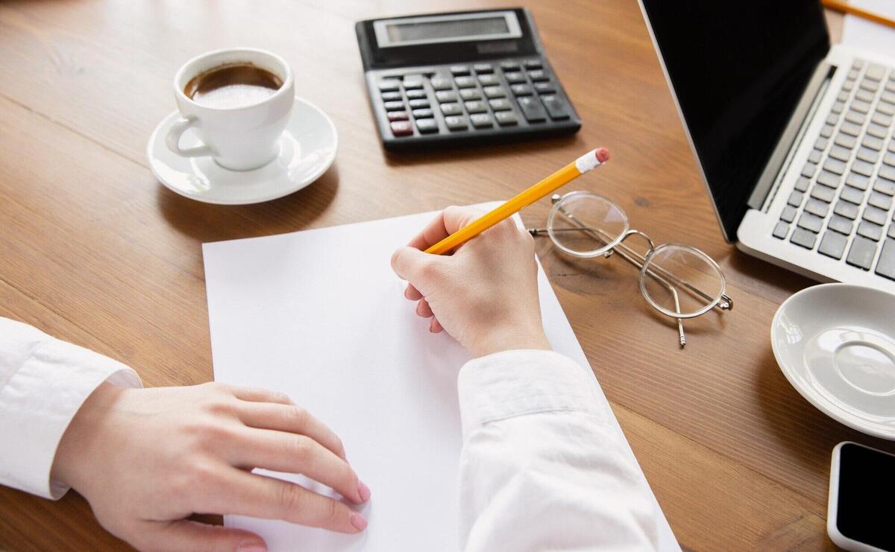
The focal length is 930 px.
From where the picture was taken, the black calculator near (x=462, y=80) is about 72 centimeters away.
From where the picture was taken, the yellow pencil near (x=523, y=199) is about 56 centimeters away.
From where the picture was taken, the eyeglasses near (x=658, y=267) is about 62 centimeters away.
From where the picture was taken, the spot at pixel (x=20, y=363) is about 50 centimeters away.
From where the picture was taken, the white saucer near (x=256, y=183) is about 64 centimeters away.
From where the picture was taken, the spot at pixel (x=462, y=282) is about 55 centimeters away.
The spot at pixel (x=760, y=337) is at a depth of 59 centimeters.
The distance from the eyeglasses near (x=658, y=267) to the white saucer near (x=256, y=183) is 28 centimeters.
